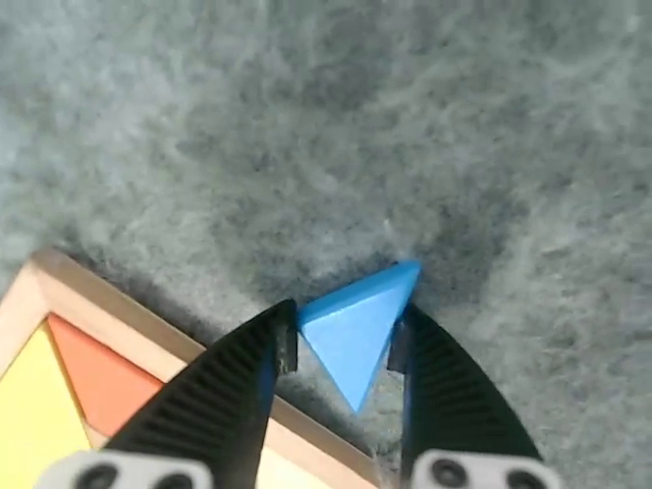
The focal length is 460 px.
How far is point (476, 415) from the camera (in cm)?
8.8
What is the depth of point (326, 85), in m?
0.10
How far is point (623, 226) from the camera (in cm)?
10.6
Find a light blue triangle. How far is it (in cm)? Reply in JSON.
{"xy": [356, 324], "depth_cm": 11.1}
